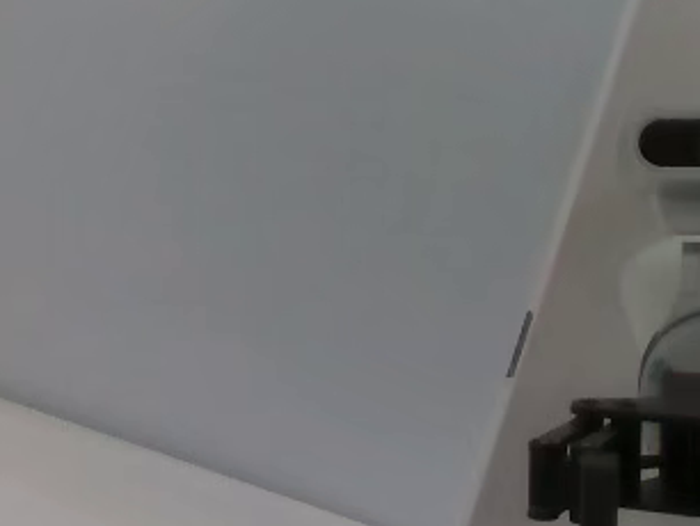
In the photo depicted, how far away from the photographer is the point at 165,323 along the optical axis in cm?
85.3

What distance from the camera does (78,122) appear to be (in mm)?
848

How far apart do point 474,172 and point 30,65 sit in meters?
0.274

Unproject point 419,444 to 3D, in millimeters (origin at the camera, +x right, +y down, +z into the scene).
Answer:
(42, 109, 844)

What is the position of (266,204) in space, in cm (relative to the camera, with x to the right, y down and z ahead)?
(-5.0, -3.5, 84.0)

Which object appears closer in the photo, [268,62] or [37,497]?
[37,497]

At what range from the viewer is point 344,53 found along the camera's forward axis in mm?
827

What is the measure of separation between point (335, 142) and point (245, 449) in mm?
192

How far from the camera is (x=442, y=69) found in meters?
0.823

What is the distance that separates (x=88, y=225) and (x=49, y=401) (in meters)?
0.109

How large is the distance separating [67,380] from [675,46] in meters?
1.369

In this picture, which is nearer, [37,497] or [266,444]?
[37,497]

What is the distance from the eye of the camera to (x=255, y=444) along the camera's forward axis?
854mm

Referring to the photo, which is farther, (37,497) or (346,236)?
(346,236)

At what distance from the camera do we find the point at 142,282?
33.56 inches

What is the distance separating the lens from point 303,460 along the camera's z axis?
2.794 feet

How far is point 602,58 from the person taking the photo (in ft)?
2.687

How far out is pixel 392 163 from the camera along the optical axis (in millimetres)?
830

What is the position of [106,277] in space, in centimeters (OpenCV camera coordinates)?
(-14.6, 0.8, 85.5)

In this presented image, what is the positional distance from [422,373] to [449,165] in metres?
0.126

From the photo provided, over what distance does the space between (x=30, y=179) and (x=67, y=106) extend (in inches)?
1.95
